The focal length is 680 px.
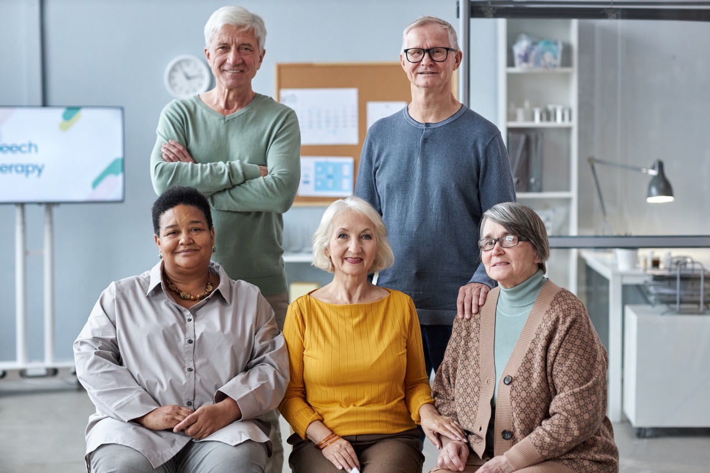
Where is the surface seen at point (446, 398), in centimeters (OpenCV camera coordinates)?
(25, 44, 183)

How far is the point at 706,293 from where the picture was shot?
121 inches

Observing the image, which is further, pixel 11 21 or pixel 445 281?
pixel 11 21

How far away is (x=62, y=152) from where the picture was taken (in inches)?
166

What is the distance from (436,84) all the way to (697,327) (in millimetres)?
1978

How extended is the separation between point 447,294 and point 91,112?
3.11 meters

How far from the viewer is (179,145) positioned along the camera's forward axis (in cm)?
208

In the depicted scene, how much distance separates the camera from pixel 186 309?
1.84 m

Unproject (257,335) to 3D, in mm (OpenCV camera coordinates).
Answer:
(-273, 275, 1880)

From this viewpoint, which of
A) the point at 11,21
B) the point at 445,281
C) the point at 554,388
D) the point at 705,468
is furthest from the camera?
the point at 11,21

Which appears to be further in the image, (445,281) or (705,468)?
(705,468)

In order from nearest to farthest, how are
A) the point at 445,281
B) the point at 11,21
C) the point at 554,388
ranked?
the point at 554,388 → the point at 445,281 → the point at 11,21

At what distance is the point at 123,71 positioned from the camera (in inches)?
186

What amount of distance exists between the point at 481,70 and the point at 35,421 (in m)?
3.48

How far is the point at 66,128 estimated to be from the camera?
422 cm

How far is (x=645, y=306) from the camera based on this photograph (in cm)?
313

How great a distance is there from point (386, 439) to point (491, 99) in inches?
129

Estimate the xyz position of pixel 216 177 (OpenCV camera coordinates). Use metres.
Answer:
(-0.41, -0.18, 2.00)

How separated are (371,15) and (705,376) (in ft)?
10.2

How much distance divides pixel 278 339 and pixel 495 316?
0.60m

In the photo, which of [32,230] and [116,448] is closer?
[116,448]

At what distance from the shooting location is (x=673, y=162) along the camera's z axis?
3066 millimetres

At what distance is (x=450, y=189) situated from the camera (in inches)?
76.5
